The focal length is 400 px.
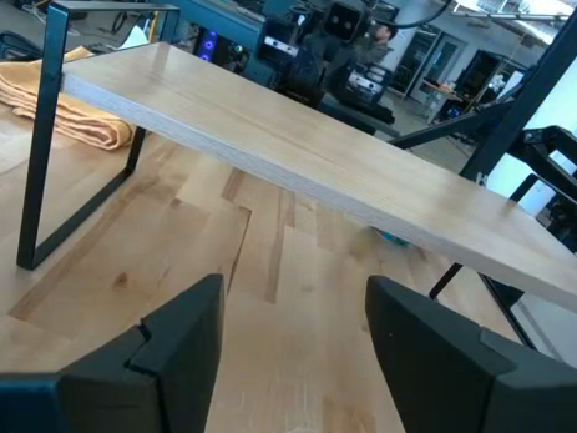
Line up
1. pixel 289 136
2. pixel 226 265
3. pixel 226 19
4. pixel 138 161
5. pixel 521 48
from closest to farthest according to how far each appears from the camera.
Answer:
pixel 289 136 → pixel 226 265 → pixel 138 161 → pixel 226 19 → pixel 521 48

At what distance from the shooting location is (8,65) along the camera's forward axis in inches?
18.72

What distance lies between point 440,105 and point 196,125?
3480 millimetres

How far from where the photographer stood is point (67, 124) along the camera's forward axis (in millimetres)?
455

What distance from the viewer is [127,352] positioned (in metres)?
0.063

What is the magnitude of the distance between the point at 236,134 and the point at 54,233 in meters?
0.181

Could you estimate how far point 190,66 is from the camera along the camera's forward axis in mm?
351

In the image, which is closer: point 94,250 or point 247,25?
point 94,250

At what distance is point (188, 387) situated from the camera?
0.236 ft

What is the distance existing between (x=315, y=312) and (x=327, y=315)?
0.042ft

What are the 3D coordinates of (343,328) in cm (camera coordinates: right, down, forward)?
(5.1, 10.6, 38.6)

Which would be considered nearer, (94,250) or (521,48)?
(94,250)

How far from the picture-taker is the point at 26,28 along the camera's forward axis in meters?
3.226

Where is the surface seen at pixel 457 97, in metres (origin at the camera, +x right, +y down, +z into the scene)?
(1.353, -0.951, 3.340)

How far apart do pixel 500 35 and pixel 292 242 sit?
3.411 meters

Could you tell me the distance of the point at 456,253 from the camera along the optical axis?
266 mm

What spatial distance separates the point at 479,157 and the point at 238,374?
57.5 cm

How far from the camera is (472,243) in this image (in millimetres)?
277

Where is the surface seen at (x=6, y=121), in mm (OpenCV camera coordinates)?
(-308, -104, 418)

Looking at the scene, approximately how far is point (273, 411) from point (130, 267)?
0.518 feet

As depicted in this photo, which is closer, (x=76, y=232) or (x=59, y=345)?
(x=59, y=345)

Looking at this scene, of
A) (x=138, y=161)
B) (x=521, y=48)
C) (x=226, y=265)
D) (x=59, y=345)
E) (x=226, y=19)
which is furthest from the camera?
(x=521, y=48)

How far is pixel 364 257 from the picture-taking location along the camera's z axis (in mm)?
524
